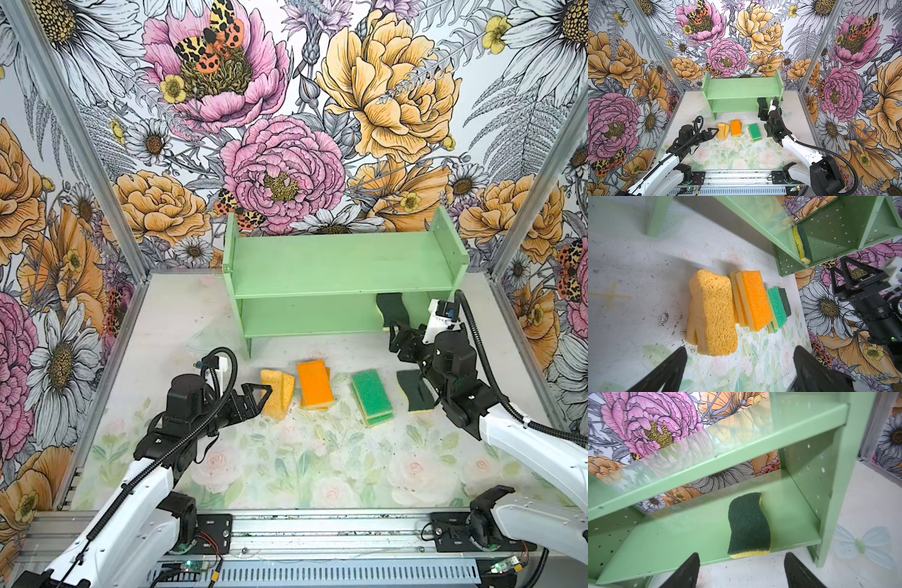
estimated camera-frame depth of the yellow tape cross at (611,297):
13.0 cm.
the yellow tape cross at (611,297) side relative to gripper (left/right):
Left.
